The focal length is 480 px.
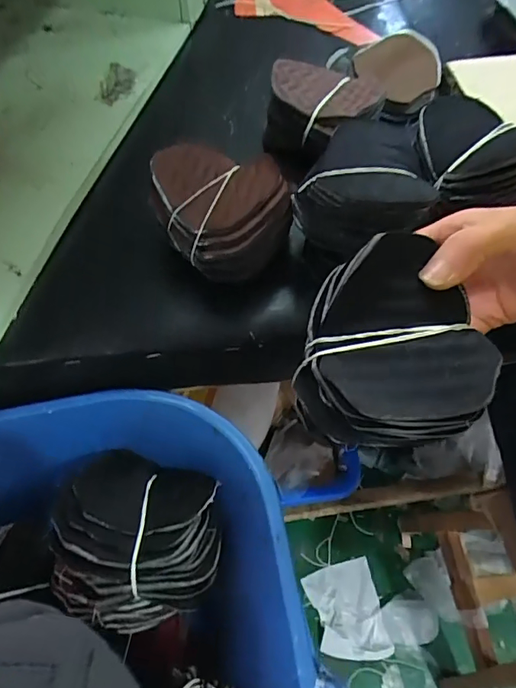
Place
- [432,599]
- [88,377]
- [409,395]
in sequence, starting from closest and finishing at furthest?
1. [409,395]
2. [88,377]
3. [432,599]

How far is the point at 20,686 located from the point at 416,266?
238mm

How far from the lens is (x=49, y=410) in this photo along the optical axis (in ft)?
1.205

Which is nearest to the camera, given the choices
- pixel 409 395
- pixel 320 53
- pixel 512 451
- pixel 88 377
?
pixel 409 395

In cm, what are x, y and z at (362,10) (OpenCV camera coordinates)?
(14.3, -45.4, 65.3)

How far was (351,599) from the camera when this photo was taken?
2.989ft

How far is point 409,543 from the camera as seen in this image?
3.128 ft

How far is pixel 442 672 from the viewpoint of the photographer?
860 millimetres

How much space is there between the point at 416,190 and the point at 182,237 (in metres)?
0.179

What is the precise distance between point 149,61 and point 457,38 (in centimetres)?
44.4

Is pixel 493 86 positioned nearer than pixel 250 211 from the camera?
No

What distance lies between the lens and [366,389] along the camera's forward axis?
0.236 m

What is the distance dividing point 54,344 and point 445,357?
0.283 meters

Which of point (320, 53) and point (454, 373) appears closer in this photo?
point (454, 373)

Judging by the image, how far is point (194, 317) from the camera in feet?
1.250

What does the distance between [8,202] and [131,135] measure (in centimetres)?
13.2

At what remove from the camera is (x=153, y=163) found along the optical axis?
376 millimetres

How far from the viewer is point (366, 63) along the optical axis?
492mm

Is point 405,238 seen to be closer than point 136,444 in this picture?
Yes

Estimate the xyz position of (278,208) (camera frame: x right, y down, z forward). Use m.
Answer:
(0.016, -0.101, 0.355)

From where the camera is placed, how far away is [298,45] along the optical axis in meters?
0.618

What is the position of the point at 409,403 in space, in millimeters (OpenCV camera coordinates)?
(74, 29, 233)

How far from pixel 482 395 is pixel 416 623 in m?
0.836
